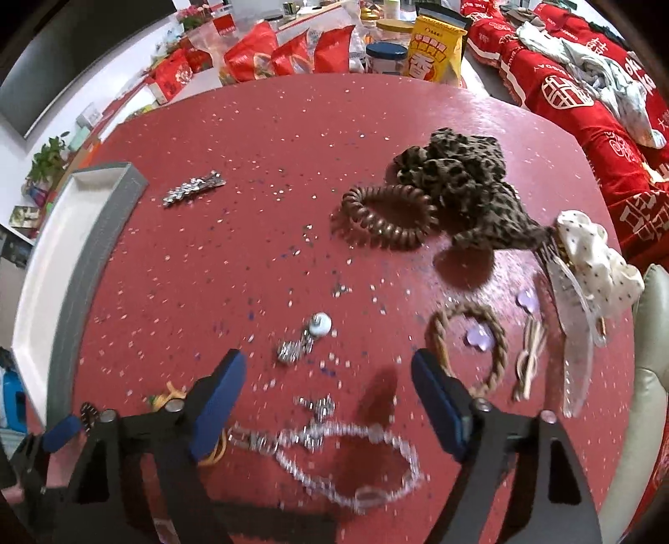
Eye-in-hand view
Quick one: depth of the spot at pixel (205, 483) (cm)? Round it. Digits only.
Answer:
12
Quick sanity check: the spot at pixel (116, 283) more than 8 centimeters out from the camera?
Answer:
Yes
How big is the depth gap between the spot at pixel (187, 311) and the spot at pixel (234, 375) (cm)? Round it. Digits only.
Answer:
6
How far are the spot at pixel (370, 431) and the spot at pixel (116, 283) from each other (cm)? Round it. Digits only.
Answer:
23
how far away is the spot at pixel (370, 431) from the camera in this shot
I need it in cm. Round it. Digits only.
Answer:
12
Tell me how far into the scene the spot at pixel (285, 481) sits, measured from the camera. I need it in cm. Round it. Digits only.
Answer:
12
I'd like the distance from the camera to the spot at pixel (124, 228). I need it in cm. Round it. Digits only.
Answer:
19
how far between the spot at pixel (285, 481) and the spot at pixel (124, 228)
I need it in cm. Round it. Digits only.
Answer:
26
